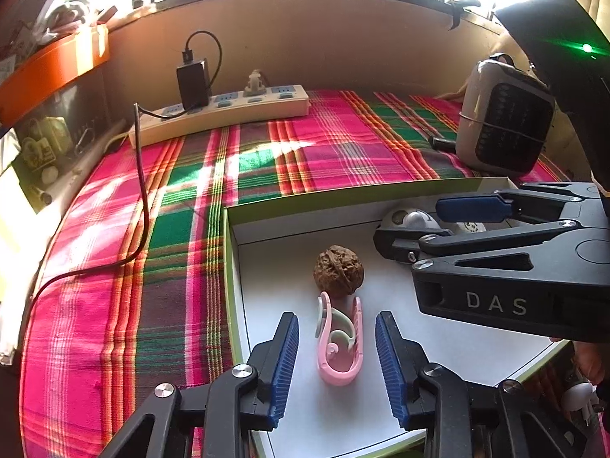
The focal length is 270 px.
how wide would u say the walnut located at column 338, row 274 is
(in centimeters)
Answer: 2.8 centimeters.
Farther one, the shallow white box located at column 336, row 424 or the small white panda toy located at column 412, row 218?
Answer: The small white panda toy.
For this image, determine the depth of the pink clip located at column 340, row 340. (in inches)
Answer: 5.0 inches.
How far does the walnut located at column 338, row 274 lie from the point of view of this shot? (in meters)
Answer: 0.143 meters.
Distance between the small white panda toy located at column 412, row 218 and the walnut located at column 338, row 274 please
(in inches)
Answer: 2.6 inches.
